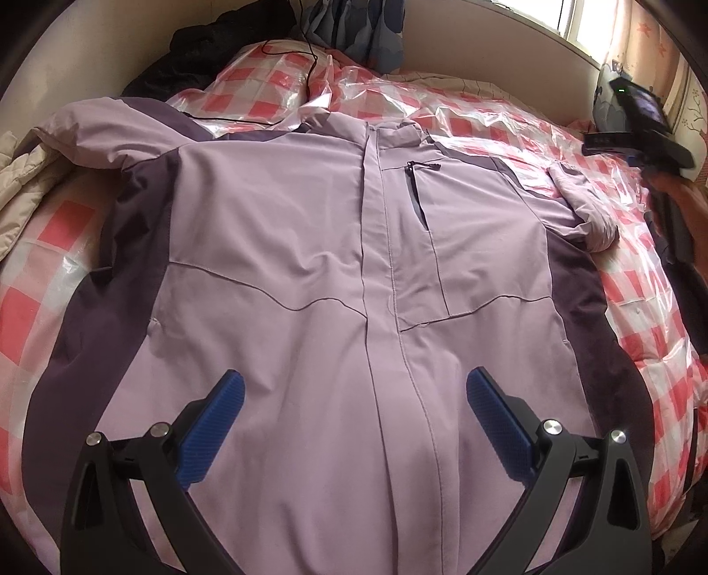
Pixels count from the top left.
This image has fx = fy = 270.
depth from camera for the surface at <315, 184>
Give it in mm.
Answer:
280
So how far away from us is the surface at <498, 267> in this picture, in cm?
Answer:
22.4
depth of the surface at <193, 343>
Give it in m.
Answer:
0.160
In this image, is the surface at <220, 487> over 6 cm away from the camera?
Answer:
yes
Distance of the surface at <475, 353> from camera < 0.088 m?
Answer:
no
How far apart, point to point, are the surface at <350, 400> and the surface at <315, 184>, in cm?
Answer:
22.7
